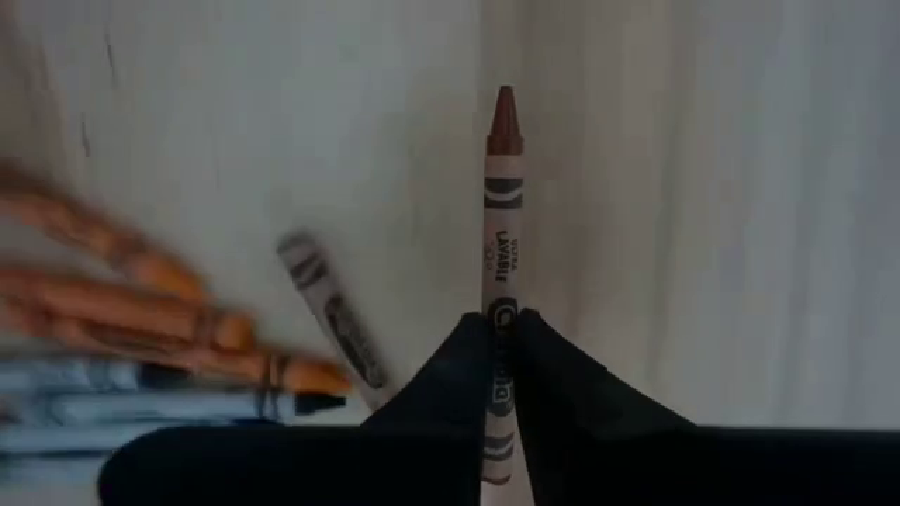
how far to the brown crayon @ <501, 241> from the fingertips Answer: 2.5 centimetres
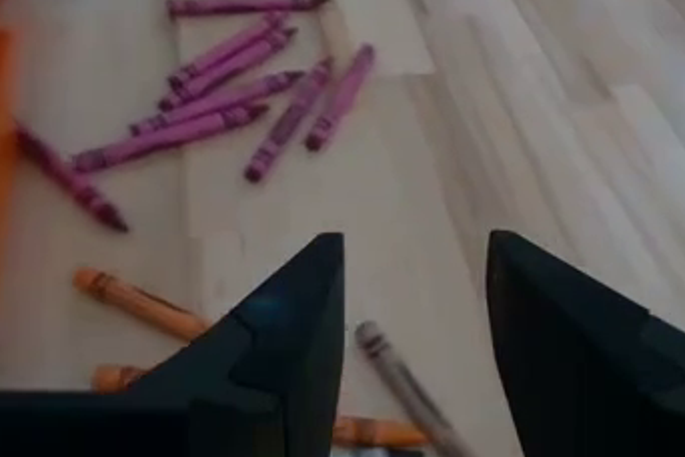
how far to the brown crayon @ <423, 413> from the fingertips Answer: 13.6 centimetres
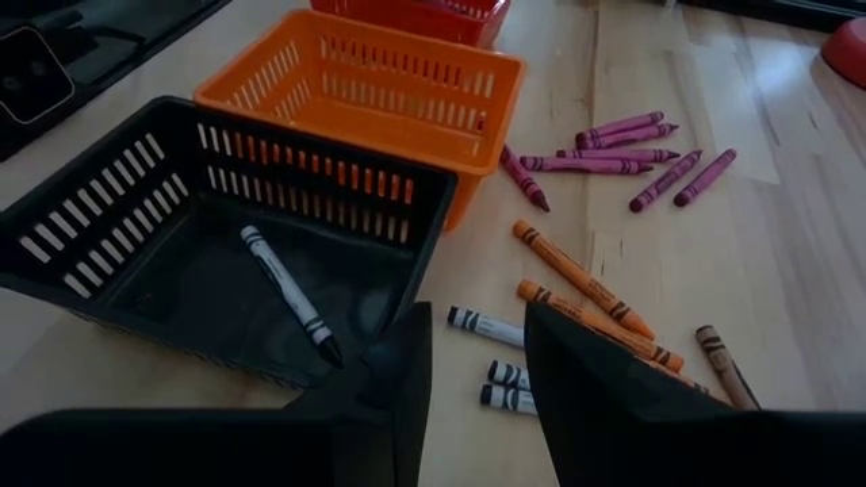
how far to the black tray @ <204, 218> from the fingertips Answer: 18.6 centimetres
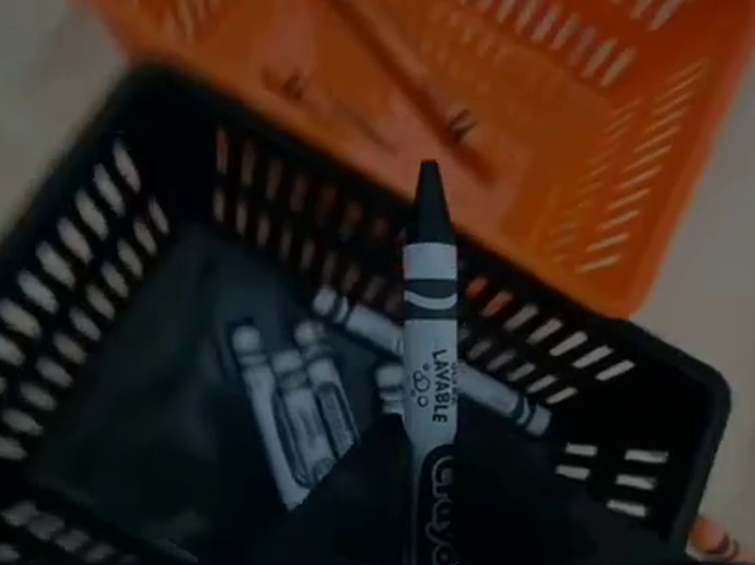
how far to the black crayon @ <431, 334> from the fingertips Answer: 2.6 centimetres
